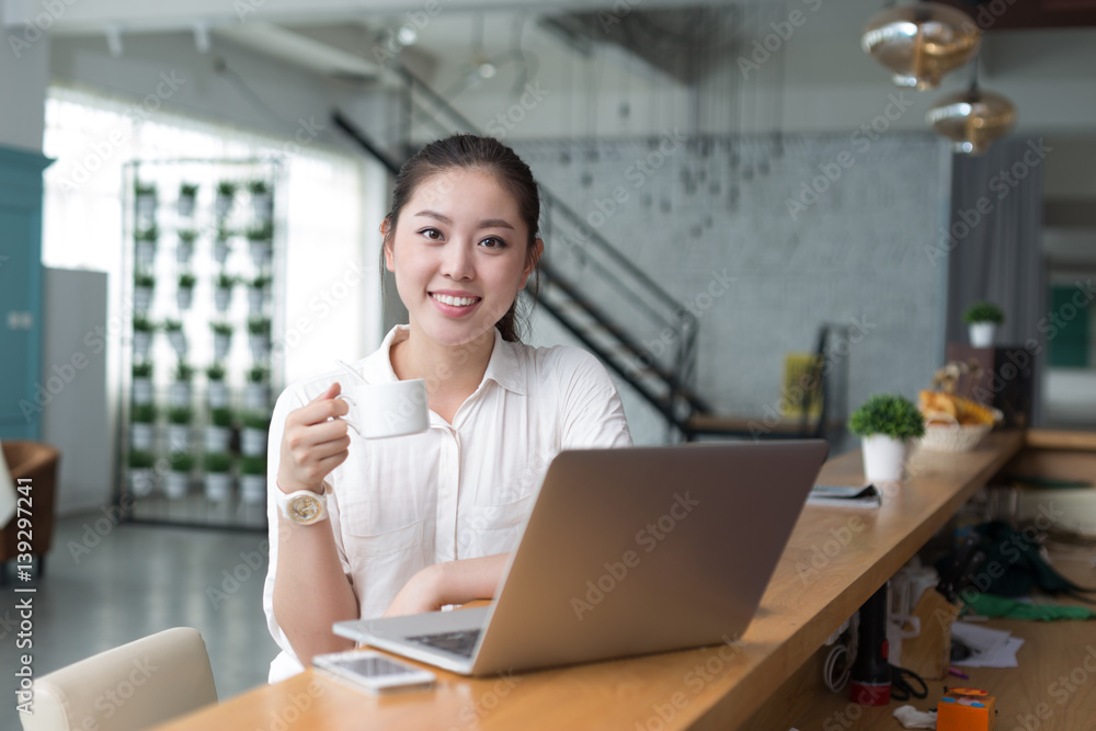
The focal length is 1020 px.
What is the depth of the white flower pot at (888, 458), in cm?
271.9
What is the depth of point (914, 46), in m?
3.285
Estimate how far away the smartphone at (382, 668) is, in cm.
92.5
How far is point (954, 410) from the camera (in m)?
3.477
